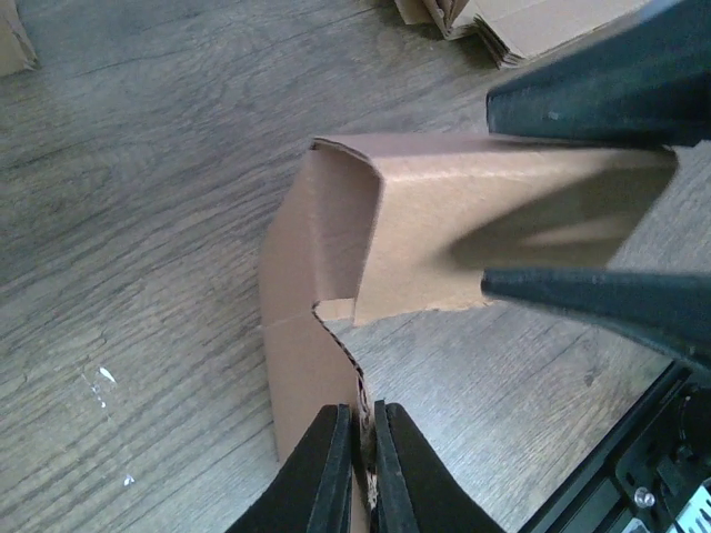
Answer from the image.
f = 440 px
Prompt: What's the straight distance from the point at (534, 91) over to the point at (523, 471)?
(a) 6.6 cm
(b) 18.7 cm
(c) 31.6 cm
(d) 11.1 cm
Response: (c)

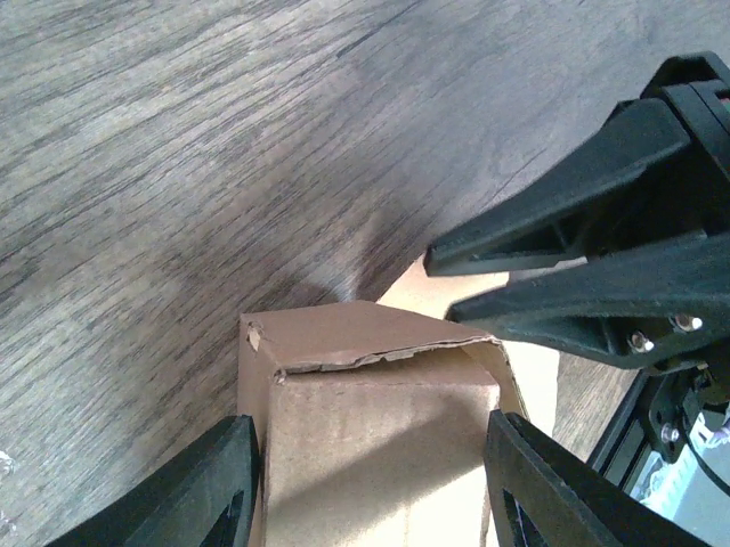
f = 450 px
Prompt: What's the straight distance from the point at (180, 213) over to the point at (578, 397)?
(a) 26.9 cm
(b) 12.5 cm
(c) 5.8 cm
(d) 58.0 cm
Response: (a)

